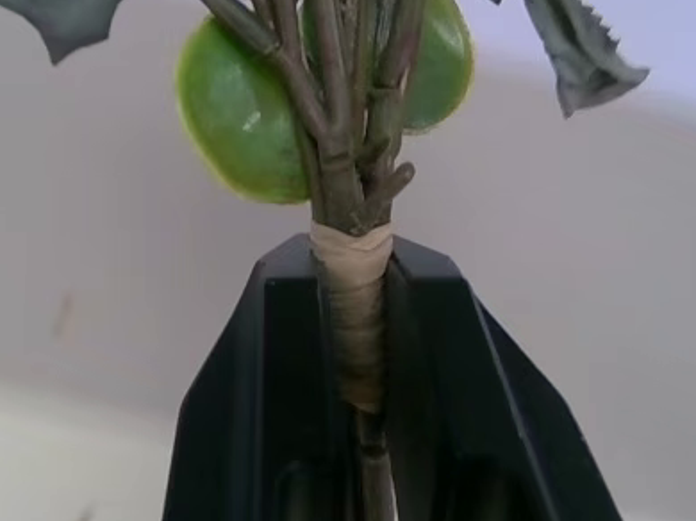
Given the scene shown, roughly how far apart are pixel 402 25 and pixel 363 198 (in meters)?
0.021

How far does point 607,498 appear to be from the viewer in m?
0.067

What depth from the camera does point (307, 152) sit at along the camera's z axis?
8.5 centimetres

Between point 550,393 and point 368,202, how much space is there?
1.21 inches

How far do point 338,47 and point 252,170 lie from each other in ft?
0.062

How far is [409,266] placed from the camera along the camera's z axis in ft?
0.281

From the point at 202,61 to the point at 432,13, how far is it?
3.1 cm

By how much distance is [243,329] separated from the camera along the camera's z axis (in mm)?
75

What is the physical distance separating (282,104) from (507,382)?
0.041m

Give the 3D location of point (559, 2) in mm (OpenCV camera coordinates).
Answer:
(30, -37, 101)

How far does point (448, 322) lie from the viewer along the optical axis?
0.076m

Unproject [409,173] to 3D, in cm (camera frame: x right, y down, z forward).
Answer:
(0.7, -1.1, 8.9)

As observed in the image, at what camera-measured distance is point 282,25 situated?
0.269 ft

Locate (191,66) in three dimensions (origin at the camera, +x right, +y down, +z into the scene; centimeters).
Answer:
(-2.0, -2.5, 8.9)

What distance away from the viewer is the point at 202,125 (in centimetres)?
8.8

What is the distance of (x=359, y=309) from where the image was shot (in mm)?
88

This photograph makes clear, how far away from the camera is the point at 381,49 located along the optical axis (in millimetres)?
83
